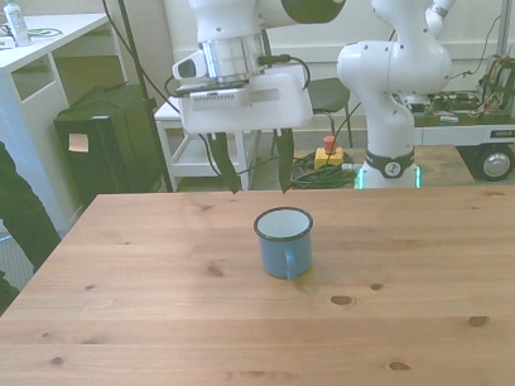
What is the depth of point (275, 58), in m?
0.667
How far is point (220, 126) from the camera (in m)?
0.728
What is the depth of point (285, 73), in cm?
65.7
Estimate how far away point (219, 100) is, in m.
0.710
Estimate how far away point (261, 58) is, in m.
0.674
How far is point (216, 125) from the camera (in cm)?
72.8
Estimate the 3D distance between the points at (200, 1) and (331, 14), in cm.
17.1
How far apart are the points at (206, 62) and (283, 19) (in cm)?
12.4
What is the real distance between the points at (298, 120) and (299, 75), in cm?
6.0
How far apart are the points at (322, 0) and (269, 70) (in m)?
0.111
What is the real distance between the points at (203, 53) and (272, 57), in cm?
9.1
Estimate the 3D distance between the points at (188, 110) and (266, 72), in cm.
14.4
